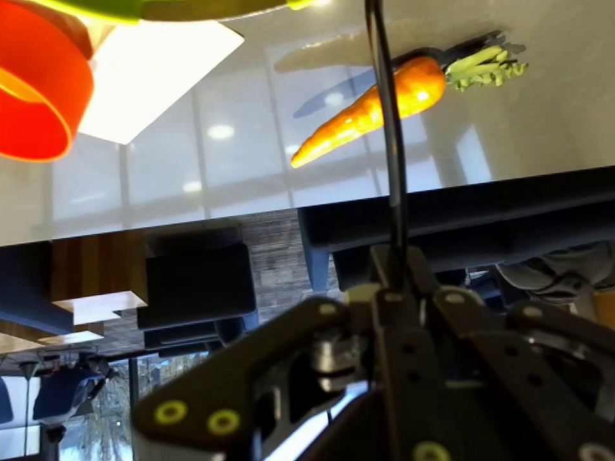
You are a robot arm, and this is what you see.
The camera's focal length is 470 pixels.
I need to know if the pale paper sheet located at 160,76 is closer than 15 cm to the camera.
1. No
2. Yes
1
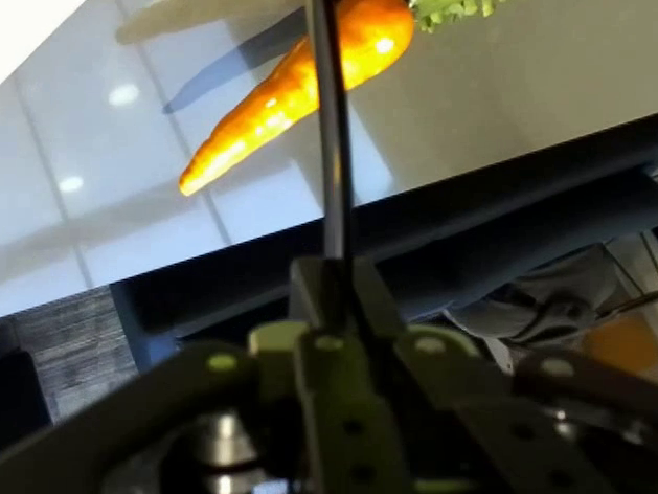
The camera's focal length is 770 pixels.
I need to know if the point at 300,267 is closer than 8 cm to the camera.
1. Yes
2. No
2
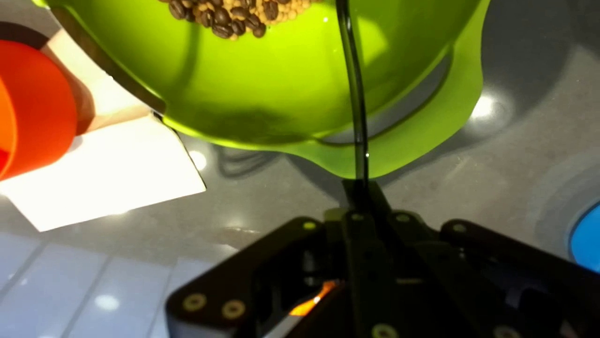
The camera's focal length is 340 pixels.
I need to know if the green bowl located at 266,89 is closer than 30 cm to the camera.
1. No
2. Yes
2
